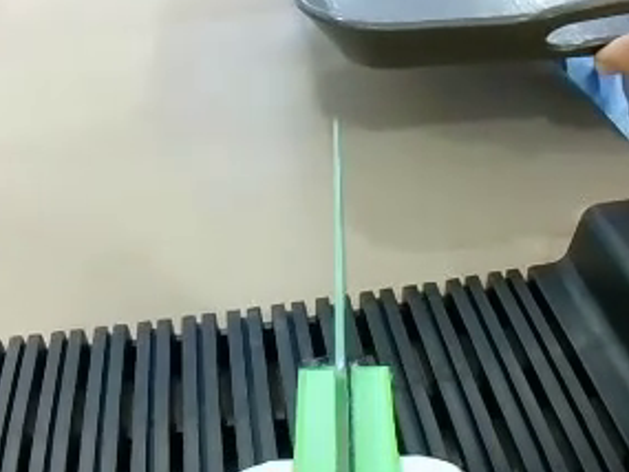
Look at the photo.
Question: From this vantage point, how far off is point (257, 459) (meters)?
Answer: I'd say 0.232 m.

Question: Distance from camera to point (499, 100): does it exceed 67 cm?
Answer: no

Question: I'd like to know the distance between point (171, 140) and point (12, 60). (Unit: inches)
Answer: The distance is about 8.0 in.

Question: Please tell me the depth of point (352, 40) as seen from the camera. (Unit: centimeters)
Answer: Point (352, 40) sits about 32.9 cm away.

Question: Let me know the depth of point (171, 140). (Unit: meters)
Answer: Somewhere near 0.420 m.

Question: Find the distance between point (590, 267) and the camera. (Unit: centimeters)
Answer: Estimated at 27.0 cm.

